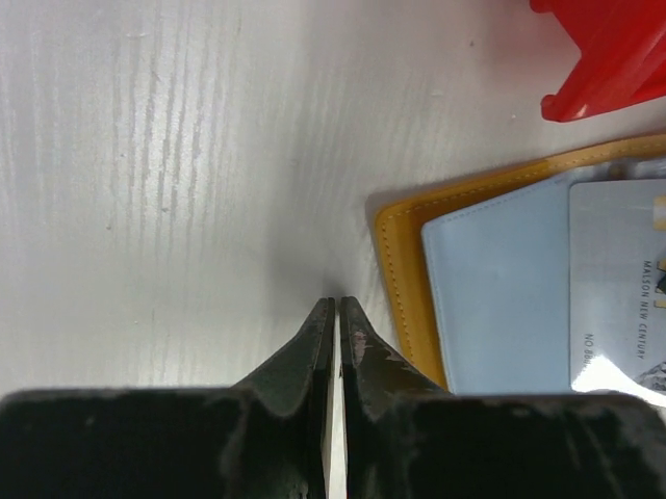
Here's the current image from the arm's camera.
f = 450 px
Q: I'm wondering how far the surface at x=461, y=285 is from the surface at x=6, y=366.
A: 0.151 m.
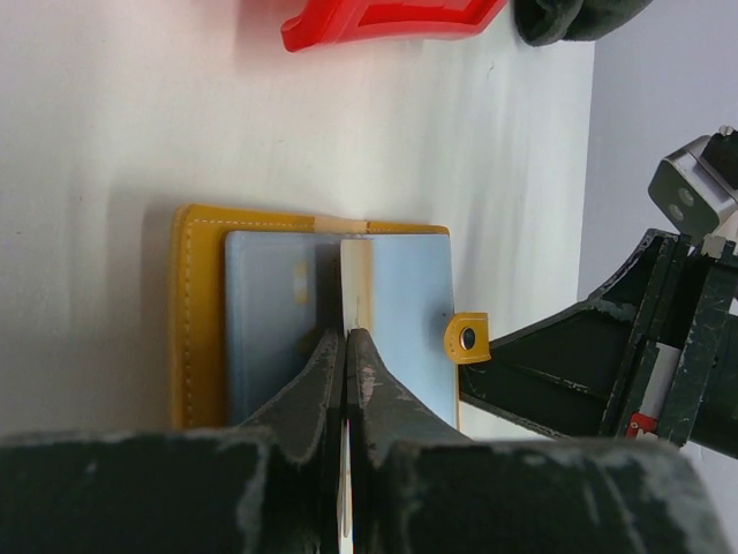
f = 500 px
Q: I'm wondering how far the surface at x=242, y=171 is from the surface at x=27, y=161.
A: 0.055 m.
